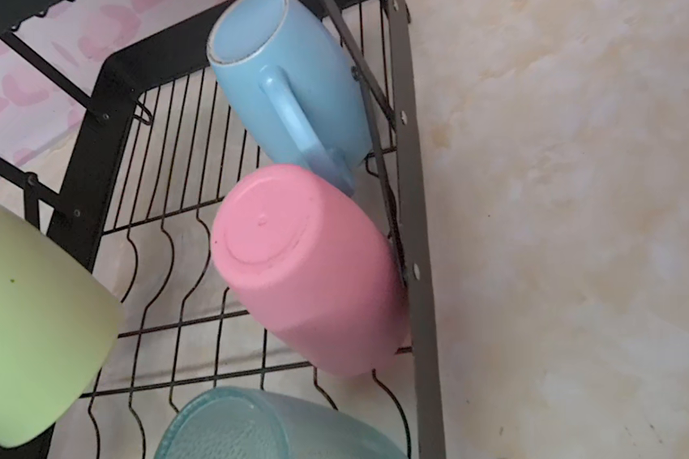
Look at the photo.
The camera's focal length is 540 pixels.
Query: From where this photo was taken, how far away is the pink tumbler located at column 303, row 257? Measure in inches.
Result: It's 9 in away.
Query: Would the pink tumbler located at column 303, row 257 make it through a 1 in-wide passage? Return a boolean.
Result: false
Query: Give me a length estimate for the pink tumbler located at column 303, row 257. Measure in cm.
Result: Probably 12 cm.
